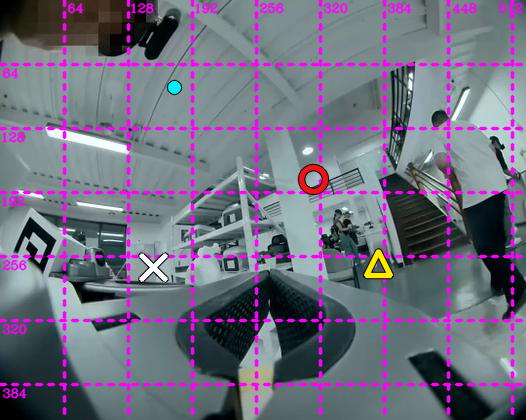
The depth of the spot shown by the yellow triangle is 2.58 m.
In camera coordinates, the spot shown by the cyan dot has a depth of 1.13 m.
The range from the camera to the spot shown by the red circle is 6.84 m.
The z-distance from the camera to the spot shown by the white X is 3.93 m.
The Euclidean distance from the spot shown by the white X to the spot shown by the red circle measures 7.40 m.
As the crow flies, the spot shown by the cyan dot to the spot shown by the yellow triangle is 4.47 m.
